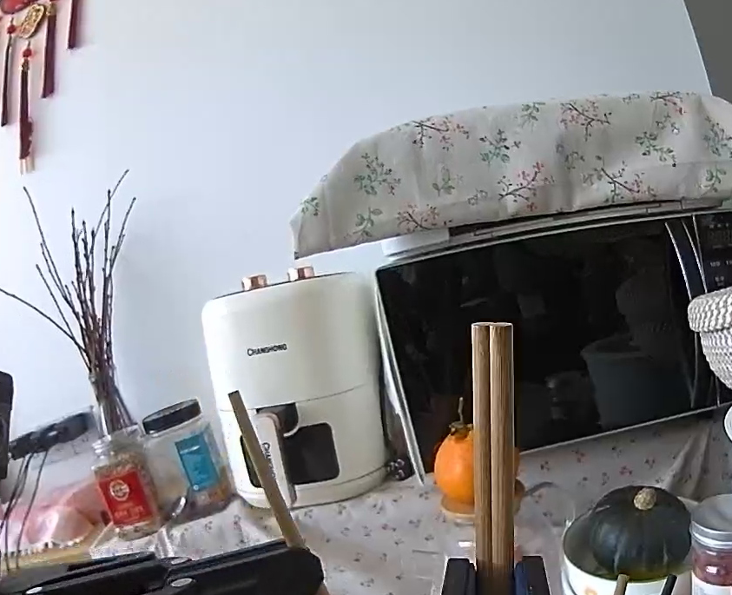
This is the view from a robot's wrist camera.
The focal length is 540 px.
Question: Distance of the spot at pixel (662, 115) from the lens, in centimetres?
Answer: 51.9 cm

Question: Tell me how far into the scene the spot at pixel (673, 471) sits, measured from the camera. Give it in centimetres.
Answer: 57.0 cm

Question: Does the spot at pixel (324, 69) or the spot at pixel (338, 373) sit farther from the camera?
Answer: the spot at pixel (324, 69)

